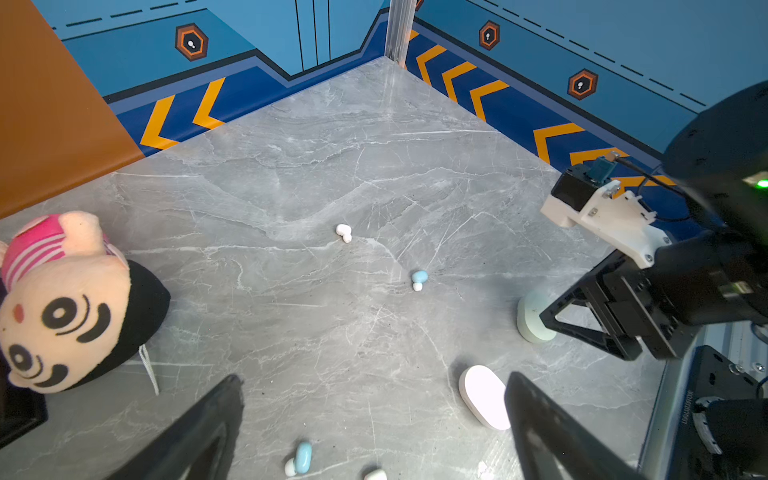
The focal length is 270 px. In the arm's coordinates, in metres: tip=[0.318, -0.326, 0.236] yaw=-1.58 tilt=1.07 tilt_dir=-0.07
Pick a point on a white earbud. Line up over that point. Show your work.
White earbud: at (344, 232)
Spot straight below the gripper: (346, 419)
Offset right in the image ≈ -0.014 m
Offset up in the image ≈ 0.205 m
Image right, in the arm's axes = (cos(yaw), sin(yaw)) = (cos(-1.58), sin(-1.58)) = (-0.009, -1.000)
Image up, in the arm's axes = (-sin(yaw), cos(yaw)) = (1.000, -0.009)
Move = offset right * image right + offset up * image up = -0.014 * (-0.009, -1.000) + 0.205 * (1.000, -0.009) = (0.205, 0.012) m
New position = tip + move = (0.318, -0.326) + (0.205, 0.012) = (0.523, -0.314) m
Distance to move = sqrt(0.205^2 + 0.012^2) = 0.205 m
Lined up before the move (within 0.02 m)? 0.205 >= 0.02, so no
